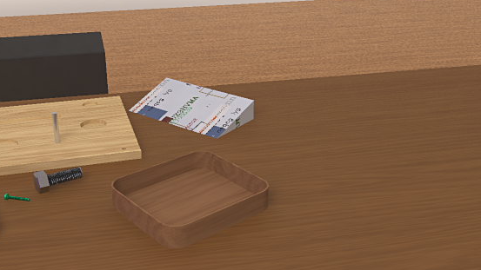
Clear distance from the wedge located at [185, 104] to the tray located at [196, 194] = 79 millimetres
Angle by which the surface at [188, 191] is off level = 0 deg
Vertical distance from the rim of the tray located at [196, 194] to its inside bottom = 20 millimetres
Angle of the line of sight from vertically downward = 66 deg
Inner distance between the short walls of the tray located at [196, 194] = 115 millimetres
